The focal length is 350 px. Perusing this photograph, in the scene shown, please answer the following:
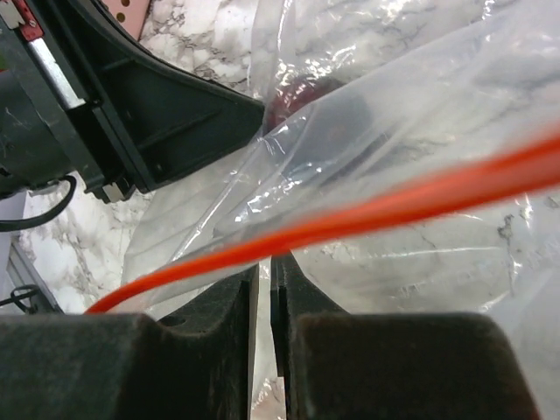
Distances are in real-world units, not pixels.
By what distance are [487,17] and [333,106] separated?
0.252 ft

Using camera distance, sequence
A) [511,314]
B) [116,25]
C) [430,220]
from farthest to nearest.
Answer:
[116,25]
[430,220]
[511,314]

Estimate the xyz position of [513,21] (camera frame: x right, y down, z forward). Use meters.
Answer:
(0.091, -0.075, 0.134)

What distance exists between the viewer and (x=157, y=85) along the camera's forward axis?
174 mm

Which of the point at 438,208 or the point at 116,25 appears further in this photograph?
the point at 116,25

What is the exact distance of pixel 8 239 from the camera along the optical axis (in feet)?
2.117

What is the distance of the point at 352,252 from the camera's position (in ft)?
0.568

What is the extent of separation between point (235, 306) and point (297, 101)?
0.151m

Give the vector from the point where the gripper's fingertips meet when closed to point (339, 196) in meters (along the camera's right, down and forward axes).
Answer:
(0.036, -0.026, 0.029)

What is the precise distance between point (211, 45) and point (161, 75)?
4.42 inches

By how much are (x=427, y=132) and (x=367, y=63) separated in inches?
2.00

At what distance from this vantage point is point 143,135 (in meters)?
0.180

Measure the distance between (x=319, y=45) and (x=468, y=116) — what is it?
9.6cm

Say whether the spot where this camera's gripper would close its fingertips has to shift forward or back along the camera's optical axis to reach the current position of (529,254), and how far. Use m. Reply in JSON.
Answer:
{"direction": "back", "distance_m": 0.024}

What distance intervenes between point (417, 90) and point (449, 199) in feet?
0.174

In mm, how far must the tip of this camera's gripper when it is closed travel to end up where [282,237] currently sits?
46

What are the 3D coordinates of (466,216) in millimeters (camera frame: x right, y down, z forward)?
(76, 2, 140)

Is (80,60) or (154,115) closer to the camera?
(80,60)

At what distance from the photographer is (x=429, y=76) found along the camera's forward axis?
154 mm

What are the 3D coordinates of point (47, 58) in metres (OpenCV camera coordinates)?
(-0.099, -0.065, 0.143)

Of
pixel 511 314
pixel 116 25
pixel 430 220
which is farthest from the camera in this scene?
pixel 116 25

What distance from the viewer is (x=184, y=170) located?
187 millimetres

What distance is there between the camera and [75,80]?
14.8 cm

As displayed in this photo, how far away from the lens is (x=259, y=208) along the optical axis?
21.3 cm

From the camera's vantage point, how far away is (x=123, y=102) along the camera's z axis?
172mm

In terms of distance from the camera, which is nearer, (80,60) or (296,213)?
(80,60)

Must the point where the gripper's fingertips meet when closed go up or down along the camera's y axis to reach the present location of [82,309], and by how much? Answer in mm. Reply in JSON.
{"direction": "down", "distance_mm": 96}
